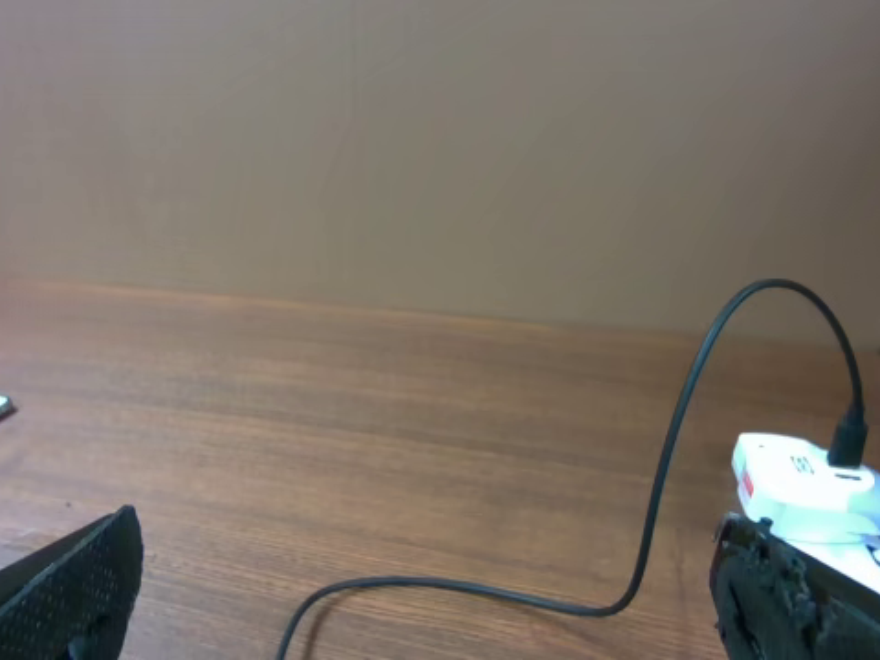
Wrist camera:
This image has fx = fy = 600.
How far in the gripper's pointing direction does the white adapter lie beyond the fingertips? 16.5cm.
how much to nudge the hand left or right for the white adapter Right 20.2cm.
